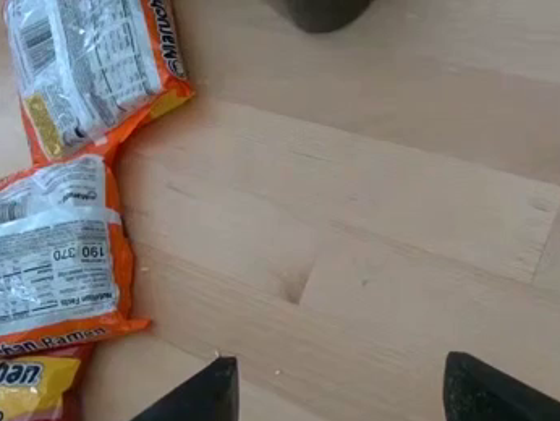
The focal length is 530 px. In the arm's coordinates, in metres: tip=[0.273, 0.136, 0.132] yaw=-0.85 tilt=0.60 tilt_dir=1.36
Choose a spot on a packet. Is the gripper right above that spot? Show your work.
Packet: at (96, 55)
Going straight down, the gripper lands at: (439, 359)
Error right in the image: about -0.182 m
Error up in the image: about 0.170 m
Image right, in the arm's axes = (cos(yaw), sin(yaw)) = (cos(-0.85), sin(-0.85)) = (0.660, -0.751)
Image up, in the arm's axes = (-sin(yaw), cos(yaw)) = (0.751, 0.660)
Move = error right * image right + error up * image up = -0.182 * (0.660, -0.751) + 0.170 * (0.751, 0.660) = (0.008, 0.249) m
Goal = tip + move = (0.273, 0.136) + (0.008, 0.249) = (0.281, 0.385) m
Length of the move = sqrt(0.008^2 + 0.249^2) = 0.249 m
Lined up (within 0.02 m)? 0.249 >= 0.02, so no
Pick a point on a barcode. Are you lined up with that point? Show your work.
Barcode: at (39, 46)
Going straight down, the gripper lands at: (439, 359)
Error right in the image: about -0.223 m
Error up in the image: about 0.184 m
Image right, in the arm's axes = (cos(yaw), sin(yaw)) = (cos(-0.85), sin(-0.85)) = (0.660, -0.751)
Image up, in the arm's axes = (-sin(yaw), cos(yaw)) = (0.751, 0.660)
Move = error right * image right + error up * image up = -0.223 * (0.660, -0.751) + 0.184 * (0.751, 0.660) = (-0.009, 0.289) m
Goal = tip + move = (0.273, 0.136) + (-0.009, 0.289) = (0.264, 0.425) m
Length of the move = sqrt((-0.009)^2 + 0.289^2) = 0.289 m
Lined up (within 0.02 m)? 0.289 >= 0.02, so no
